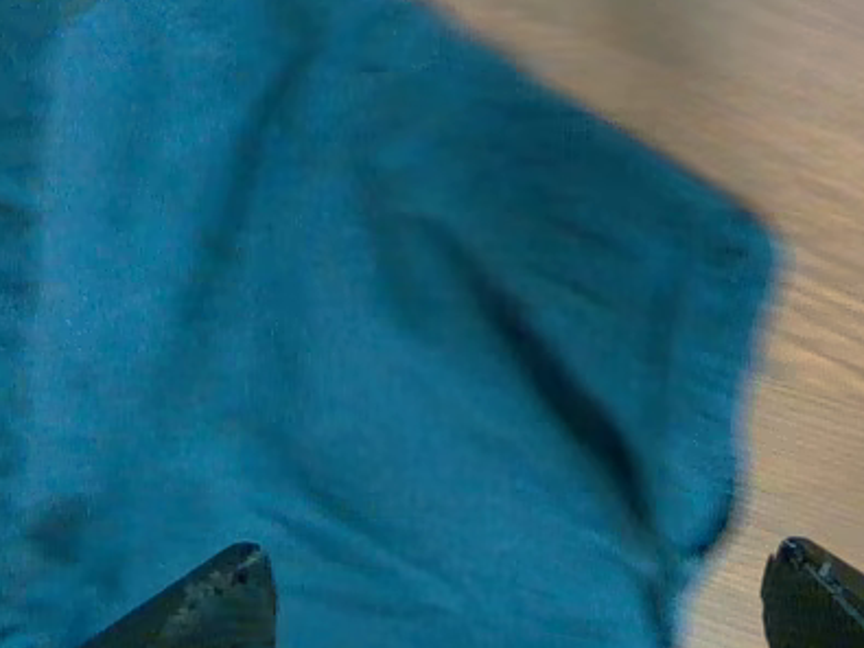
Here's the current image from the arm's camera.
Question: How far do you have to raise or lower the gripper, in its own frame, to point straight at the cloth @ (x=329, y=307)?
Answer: 0.069 m down

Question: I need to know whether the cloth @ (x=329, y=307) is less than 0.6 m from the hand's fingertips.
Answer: yes

